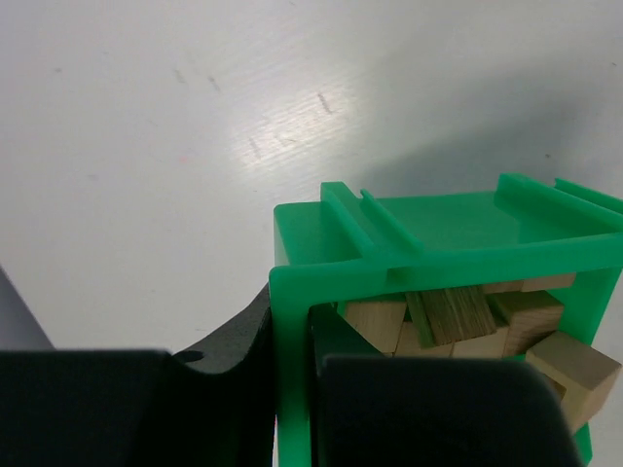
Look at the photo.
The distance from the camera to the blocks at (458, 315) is 6 in.
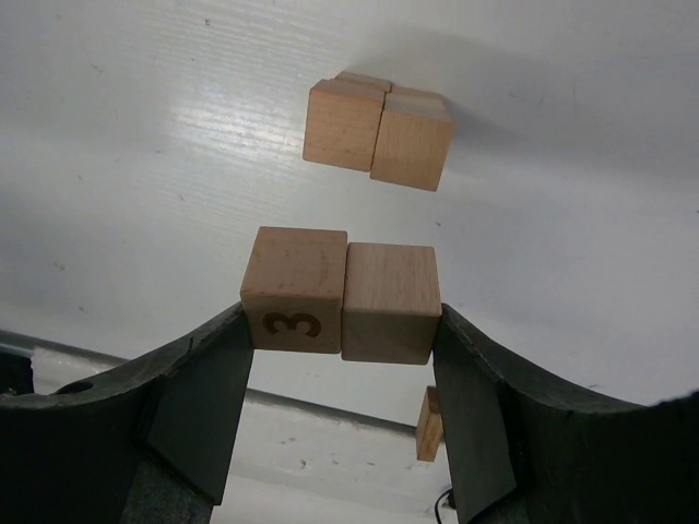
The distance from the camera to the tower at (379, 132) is 7 in.
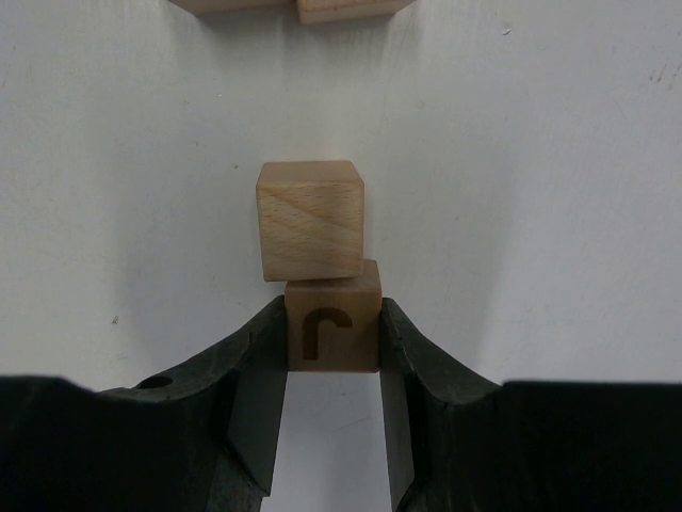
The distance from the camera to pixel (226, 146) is 5 in.
